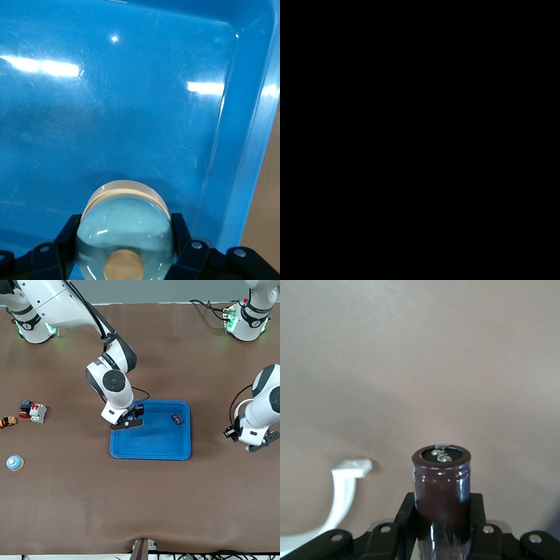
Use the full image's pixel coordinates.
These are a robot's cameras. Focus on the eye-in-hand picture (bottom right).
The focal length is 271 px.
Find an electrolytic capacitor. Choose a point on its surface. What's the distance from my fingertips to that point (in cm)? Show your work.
Where the fingertips would meet: at (443, 517), depth ≈ 16.4 cm
Electrolytic capacitor: at (441, 483), depth ≈ 12.7 cm
Forward = object depth - fingertip depth = 12.7 - 16.4 = -3.7 cm
Right of the fingertips ≈ 0.1 cm
Down from the fingertips ≈ -3.0 cm
Distance = √(forward² + right² + down²) = √((-3.7)² + 0.1² + (-3.0)²) = 4.8 cm
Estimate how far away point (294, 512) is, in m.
0.274
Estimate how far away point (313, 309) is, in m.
0.232
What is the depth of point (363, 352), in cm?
24.0
